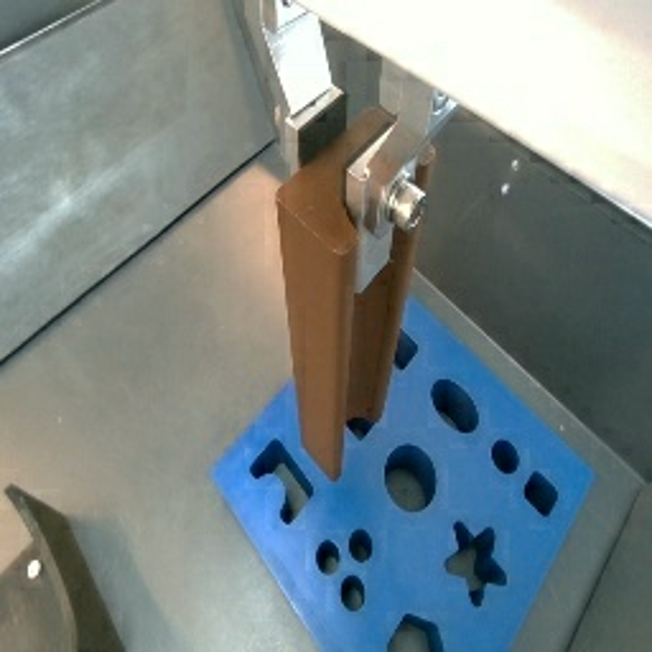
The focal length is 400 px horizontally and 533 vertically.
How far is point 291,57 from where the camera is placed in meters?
0.12

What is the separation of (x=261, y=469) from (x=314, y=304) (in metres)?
0.24

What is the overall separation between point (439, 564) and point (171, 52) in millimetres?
510

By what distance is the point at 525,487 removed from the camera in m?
0.35

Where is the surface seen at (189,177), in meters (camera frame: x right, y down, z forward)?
(-0.173, -0.150, 0.531)

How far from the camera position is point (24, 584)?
1.160ft

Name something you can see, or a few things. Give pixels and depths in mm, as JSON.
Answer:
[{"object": "bar", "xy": [332, 319], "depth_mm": 143}]

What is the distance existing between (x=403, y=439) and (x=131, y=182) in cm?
39.8

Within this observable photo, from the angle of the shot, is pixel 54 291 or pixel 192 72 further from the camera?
pixel 192 72

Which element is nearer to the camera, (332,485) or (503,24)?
(503,24)

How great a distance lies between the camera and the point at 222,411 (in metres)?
0.42

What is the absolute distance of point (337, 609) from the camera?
29.5cm

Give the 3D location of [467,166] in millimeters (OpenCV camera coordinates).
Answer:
(148, -119, 395)

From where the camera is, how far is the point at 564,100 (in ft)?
0.22

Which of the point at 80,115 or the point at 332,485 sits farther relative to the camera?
the point at 80,115

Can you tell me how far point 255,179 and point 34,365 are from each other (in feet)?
1.06

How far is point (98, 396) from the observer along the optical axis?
43.2 cm

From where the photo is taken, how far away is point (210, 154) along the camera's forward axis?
54.1 cm
